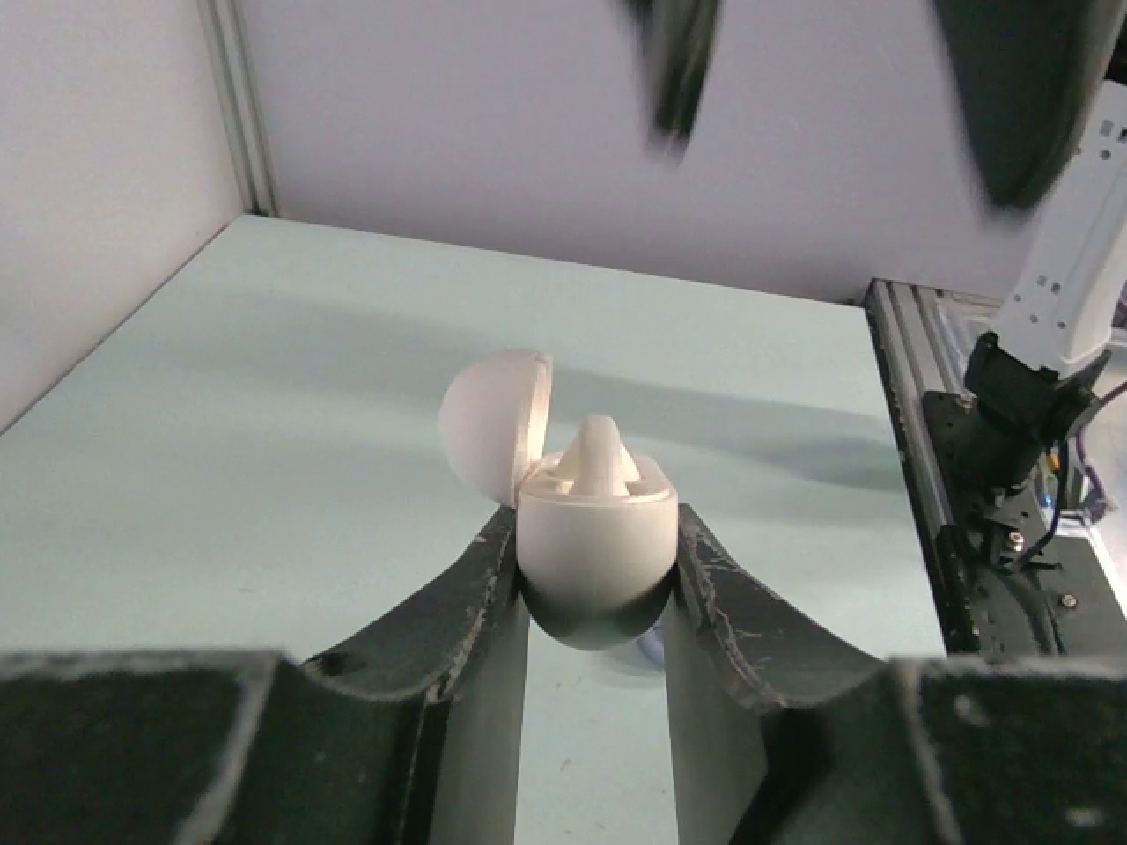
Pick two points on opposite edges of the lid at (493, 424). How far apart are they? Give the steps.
True size: about 1.7 cm
Opposite edges: (439, 418), (546, 431)
Apparent size = sqrt((546 - 439)^2 + (431 - 418)^2) = 108 px
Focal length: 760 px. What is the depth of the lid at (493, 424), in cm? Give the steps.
Depth = focal length * true size / apparent size = 760 * 1.7 / 108 = 12.0 cm
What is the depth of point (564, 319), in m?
0.758
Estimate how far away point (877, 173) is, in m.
0.801
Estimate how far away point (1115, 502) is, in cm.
63.9
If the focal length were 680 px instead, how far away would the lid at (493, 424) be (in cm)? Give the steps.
Depth = focal length * true size / apparent size = 680 * 1.7 / 108 = 10.7 cm
